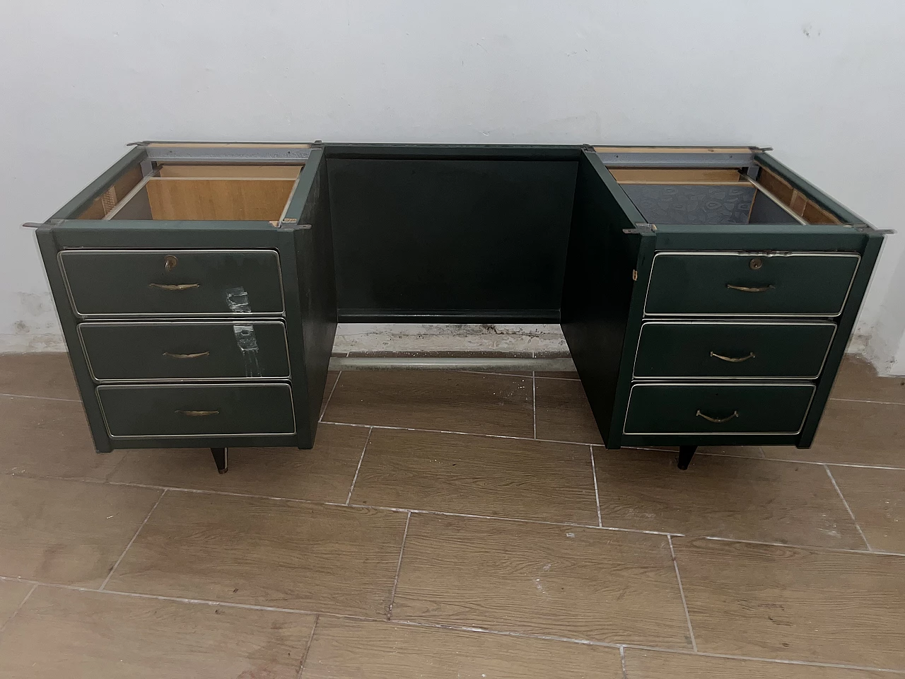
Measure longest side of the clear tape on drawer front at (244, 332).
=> Best guess, 0.18 meters.
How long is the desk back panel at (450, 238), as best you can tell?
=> 0.58 meters.
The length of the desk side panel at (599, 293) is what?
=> Approximately 0.63 meters.
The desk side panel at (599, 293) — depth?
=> Estimated at 1.97 meters.
